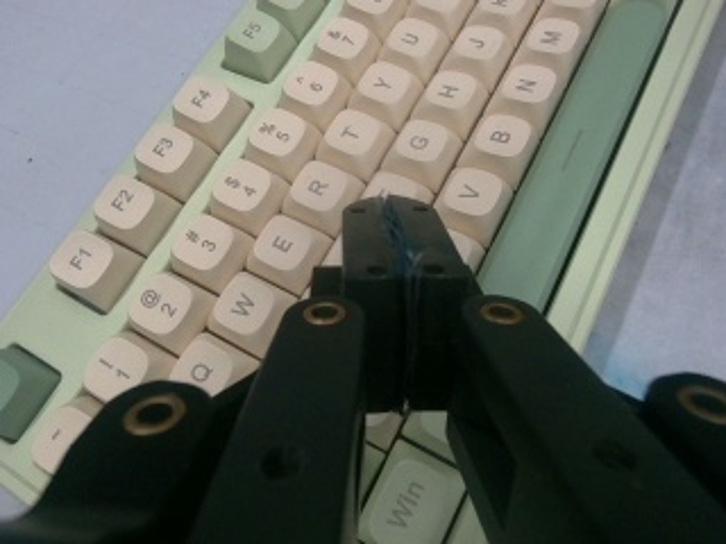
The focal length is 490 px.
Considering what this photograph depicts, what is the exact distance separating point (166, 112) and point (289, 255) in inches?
2.61

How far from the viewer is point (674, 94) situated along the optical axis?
139 millimetres

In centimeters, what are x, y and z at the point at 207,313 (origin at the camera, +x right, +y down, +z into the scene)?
(-4.0, 1.1, 12.6)

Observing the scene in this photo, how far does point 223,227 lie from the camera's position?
0.424 feet

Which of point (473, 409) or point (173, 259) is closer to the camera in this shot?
point (473, 409)

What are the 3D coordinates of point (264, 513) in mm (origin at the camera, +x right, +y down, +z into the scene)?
(-9, 23, 46)

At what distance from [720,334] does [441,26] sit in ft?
0.387

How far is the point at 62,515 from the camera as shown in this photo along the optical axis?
0.047 m

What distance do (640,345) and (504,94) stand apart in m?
0.078

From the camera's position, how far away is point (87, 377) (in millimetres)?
118

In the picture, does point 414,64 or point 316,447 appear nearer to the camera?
point 316,447

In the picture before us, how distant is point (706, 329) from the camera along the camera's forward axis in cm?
13.1

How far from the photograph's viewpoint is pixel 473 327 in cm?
7.5

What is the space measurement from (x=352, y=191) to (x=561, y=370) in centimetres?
8.2

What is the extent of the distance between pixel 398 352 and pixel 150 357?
6.7 centimetres

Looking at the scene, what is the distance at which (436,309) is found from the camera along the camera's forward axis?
8.5 cm

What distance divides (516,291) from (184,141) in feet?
0.326

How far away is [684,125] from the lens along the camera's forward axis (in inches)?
6.14

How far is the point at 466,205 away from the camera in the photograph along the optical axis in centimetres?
12.5

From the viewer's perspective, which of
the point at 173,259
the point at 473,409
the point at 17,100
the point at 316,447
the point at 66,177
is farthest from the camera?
the point at 17,100

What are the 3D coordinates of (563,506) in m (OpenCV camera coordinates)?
(0.021, 0.024, 0.050)

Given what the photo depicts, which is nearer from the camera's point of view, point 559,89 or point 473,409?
point 473,409

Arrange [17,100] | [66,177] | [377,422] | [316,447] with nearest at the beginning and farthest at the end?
[316,447] < [377,422] < [66,177] < [17,100]
